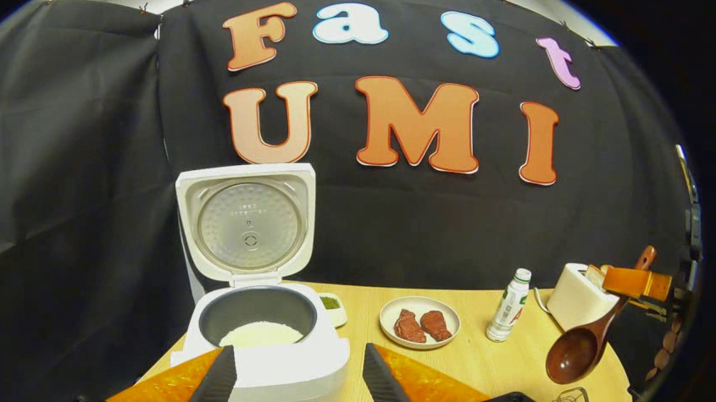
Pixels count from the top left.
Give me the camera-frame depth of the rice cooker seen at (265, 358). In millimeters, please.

255 mm.

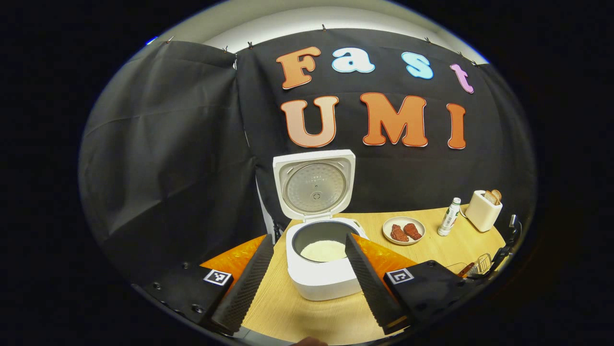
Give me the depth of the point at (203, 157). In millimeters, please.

628 mm.

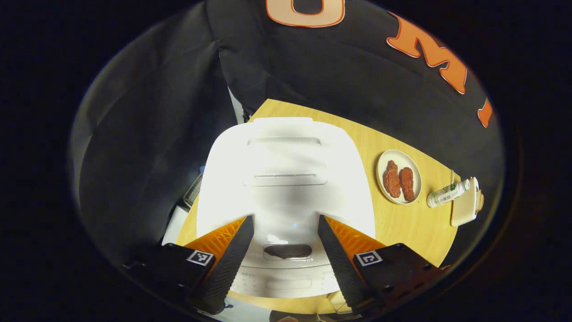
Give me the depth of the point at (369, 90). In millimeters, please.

384 mm.

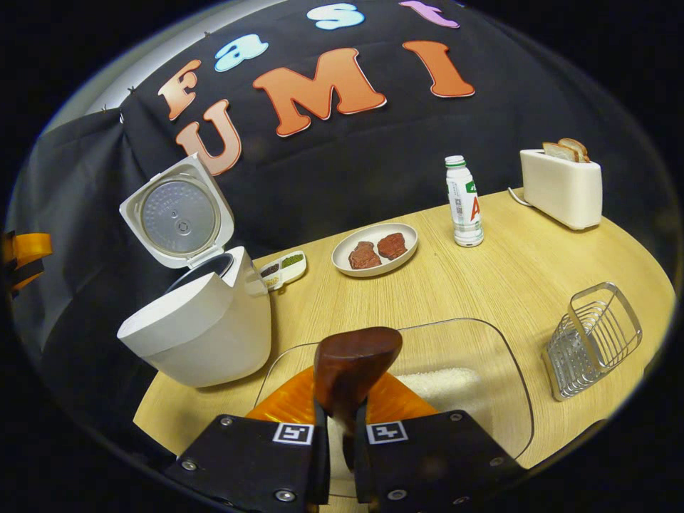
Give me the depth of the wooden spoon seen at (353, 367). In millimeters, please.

73 mm.

